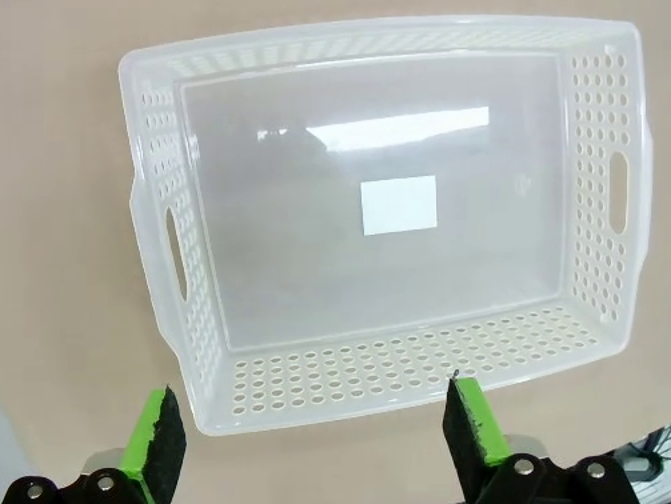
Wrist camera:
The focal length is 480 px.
Find the distance between the basket at column 407, row 370 and the camera.
Roughly 30.1 centimeters.
Point column 608, row 278 is how far from the camera?
Around 29.9 centimeters.
How far does the camera sit from point column 270, row 175?
Maybe 29.6 centimeters.
At what distance from the camera does point column 514, row 156 appear?
It's 31.5 centimeters away.
